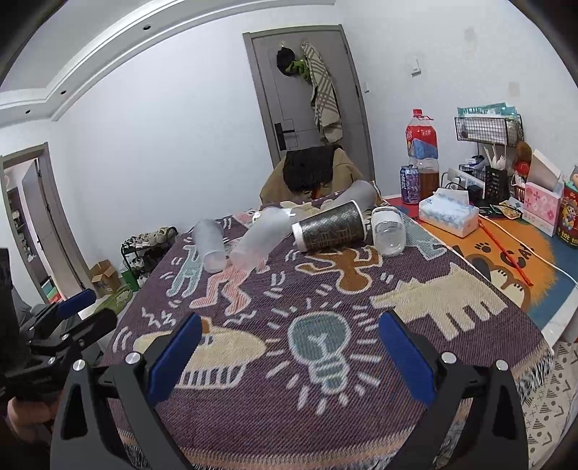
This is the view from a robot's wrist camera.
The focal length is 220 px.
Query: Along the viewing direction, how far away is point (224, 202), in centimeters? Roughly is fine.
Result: 192
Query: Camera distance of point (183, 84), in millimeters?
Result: 1382
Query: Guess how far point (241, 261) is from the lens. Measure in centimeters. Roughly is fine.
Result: 44
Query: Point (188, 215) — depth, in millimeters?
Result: 1935
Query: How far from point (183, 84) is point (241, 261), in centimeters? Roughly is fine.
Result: 192
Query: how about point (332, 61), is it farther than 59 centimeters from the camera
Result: Yep.
